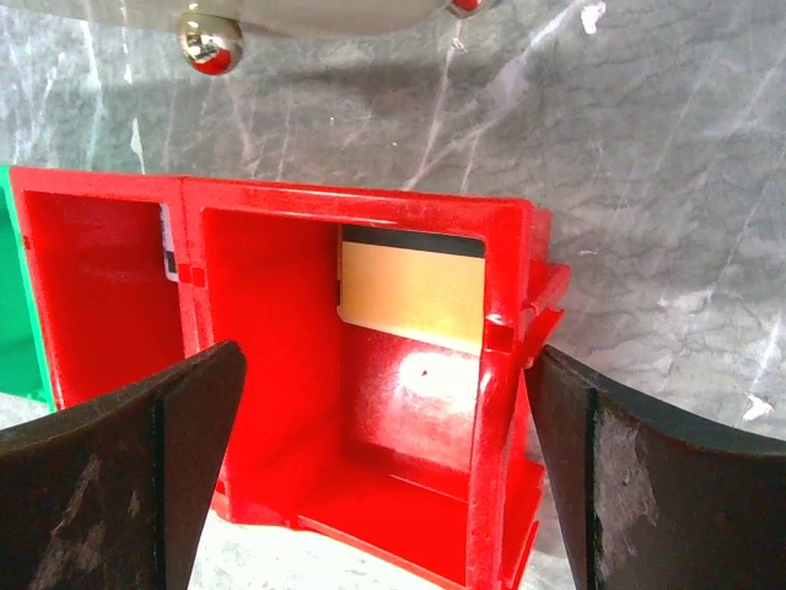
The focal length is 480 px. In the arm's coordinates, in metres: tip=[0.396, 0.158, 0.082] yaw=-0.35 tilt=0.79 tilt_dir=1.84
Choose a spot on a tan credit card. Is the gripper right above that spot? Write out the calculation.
Tan credit card: at (410, 283)
Spot straight below the gripper: (460, 304)
Offset right in the image: about -0.023 m
Offset up in the image: about 0.005 m
Image right, in the arm's axes = (cos(yaw), sin(yaw)) = (cos(-0.35), sin(-0.35)) = (0.939, -0.343)
Image up, in the arm's axes = (-sin(yaw), cos(yaw)) = (0.343, 0.939)
Move = offset right * image right + offset up * image up = -0.023 * (0.939, -0.343) + 0.005 * (0.343, 0.939) = (-0.020, 0.013) m
Goal = tip + move = (0.396, 0.158) + (-0.020, 0.013) = (0.376, 0.171) m
Length of the move = sqrt((-0.020)^2 + 0.013^2) = 0.024 m
Lined up (within 0.02 m)? 0.024 >= 0.02, so no
